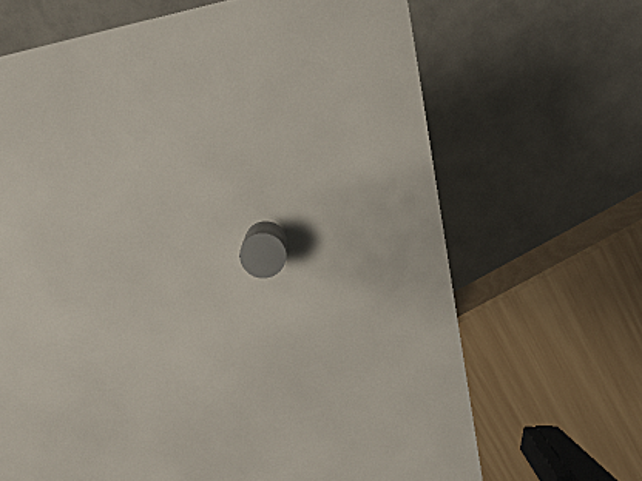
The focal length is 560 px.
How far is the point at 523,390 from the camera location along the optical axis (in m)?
0.26

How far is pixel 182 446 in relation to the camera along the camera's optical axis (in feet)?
0.84

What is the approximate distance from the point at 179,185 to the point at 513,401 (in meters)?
0.18

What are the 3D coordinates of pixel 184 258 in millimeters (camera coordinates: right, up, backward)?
(-59, -8, -235)

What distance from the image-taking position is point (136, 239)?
9.14 inches

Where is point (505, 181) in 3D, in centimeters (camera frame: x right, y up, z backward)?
(38.7, 12.4, -119.6)

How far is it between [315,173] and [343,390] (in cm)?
10.0

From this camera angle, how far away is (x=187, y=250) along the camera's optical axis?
0.23 meters

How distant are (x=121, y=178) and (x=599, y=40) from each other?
3.826ft

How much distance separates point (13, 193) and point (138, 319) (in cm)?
7.4

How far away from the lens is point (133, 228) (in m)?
0.23

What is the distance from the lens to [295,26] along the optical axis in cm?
21.5

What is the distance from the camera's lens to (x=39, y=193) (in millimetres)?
226

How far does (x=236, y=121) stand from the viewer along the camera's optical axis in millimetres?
223
